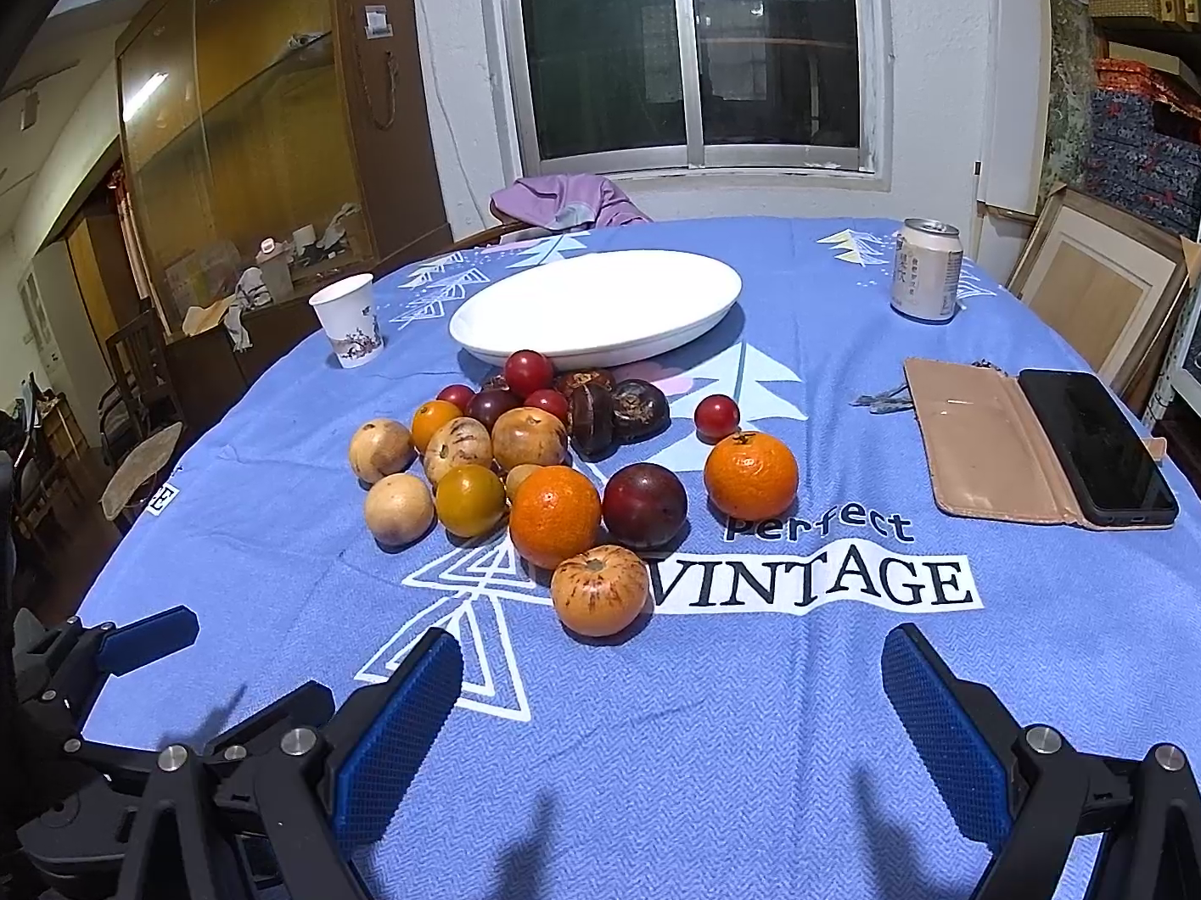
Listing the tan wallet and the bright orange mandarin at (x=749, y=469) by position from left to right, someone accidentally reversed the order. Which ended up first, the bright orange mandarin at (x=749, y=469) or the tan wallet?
The tan wallet
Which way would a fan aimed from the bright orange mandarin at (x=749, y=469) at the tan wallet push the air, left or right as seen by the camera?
Right
